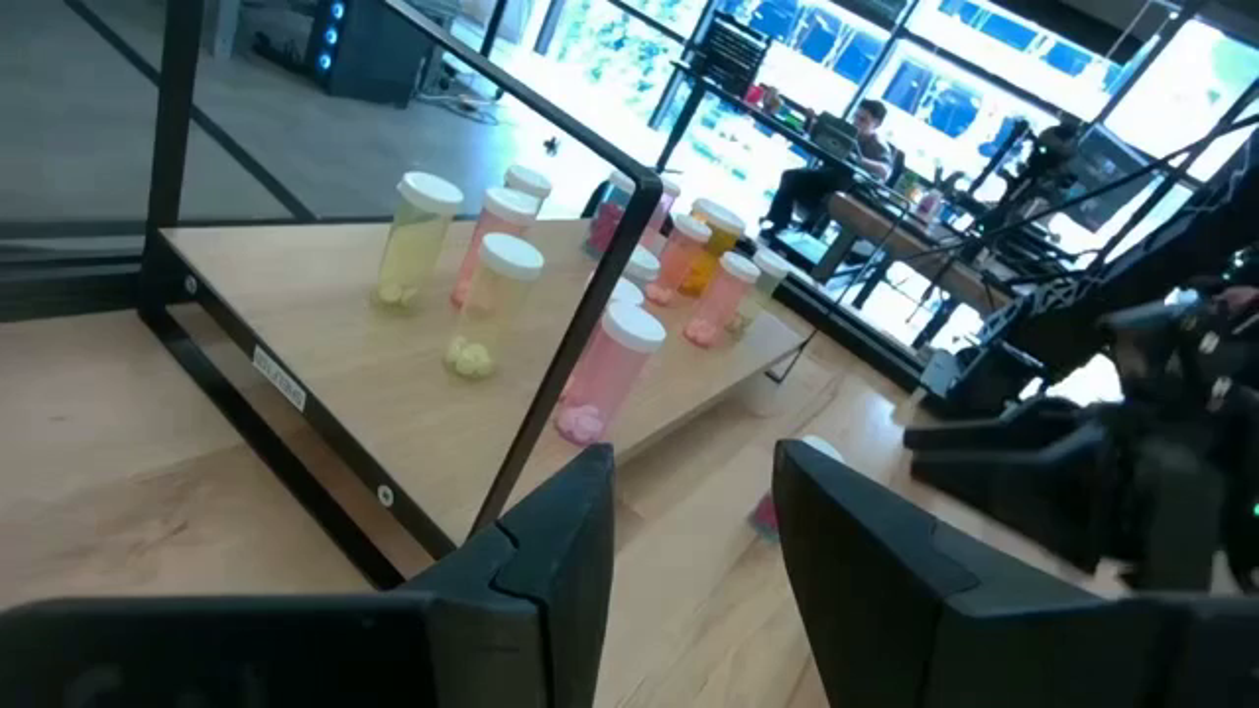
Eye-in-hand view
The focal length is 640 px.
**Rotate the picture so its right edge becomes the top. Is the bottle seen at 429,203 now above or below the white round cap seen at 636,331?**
Below

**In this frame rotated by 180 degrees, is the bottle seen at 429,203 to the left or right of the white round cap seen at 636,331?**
Right

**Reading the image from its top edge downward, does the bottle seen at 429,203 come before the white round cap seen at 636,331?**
Yes

